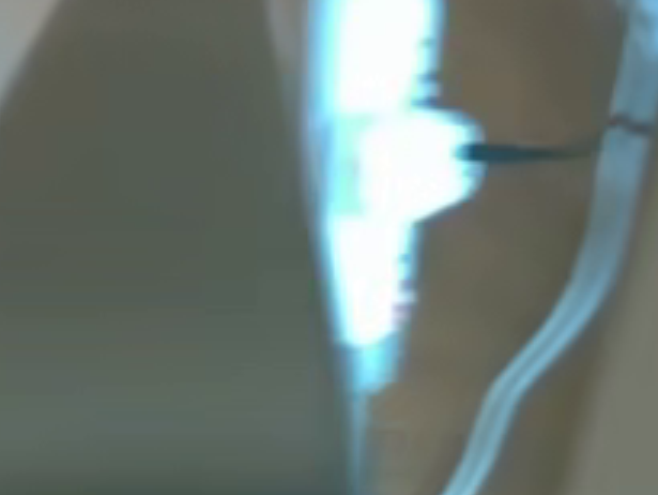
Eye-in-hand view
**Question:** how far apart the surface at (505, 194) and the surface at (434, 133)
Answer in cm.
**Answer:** 21.6cm

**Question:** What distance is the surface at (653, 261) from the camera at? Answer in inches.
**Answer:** 37.7in

